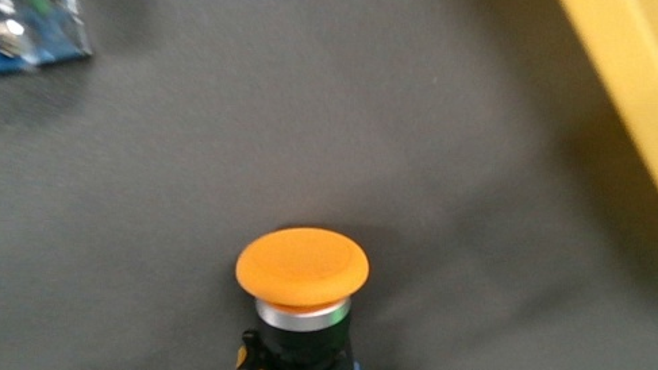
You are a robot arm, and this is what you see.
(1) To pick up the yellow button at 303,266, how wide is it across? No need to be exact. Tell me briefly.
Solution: Approximately 39 mm.
